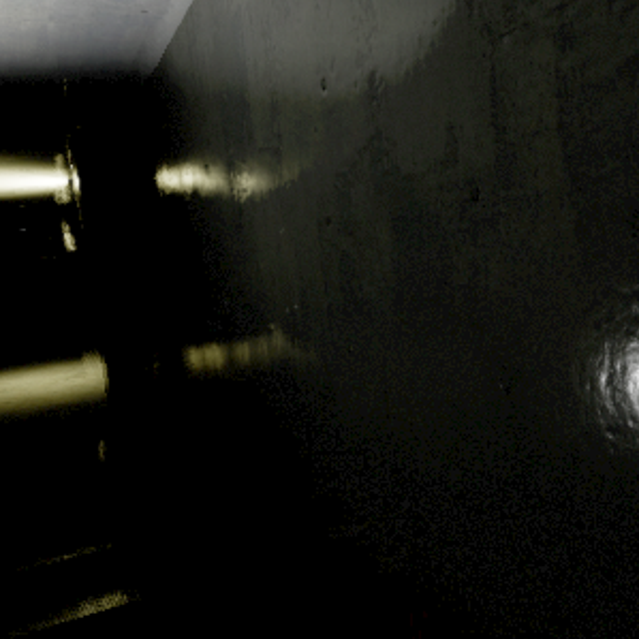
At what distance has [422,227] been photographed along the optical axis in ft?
6.55

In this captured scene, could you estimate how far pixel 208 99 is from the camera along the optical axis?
4261 millimetres

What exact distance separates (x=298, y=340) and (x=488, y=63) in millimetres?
1872

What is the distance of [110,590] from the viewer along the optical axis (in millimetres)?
5630

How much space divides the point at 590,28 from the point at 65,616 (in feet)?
17.7

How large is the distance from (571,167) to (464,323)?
59 centimetres

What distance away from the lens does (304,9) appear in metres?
2.65

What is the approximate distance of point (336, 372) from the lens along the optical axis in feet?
9.28

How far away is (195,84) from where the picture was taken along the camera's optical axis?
14.8 ft

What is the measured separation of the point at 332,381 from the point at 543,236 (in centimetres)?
155

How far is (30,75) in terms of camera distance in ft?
19.6

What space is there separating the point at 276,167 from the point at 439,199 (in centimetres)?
147

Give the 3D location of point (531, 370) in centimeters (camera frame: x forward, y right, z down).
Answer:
(157, 51, 12)

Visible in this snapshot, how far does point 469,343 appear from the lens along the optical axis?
5.99ft

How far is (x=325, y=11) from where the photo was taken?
2.46 metres

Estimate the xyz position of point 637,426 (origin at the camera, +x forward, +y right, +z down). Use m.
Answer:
(1.26, 0.63, 0.21)

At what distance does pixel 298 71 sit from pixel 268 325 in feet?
4.50

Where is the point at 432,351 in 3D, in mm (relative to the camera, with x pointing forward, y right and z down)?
(2027, 351, 97)
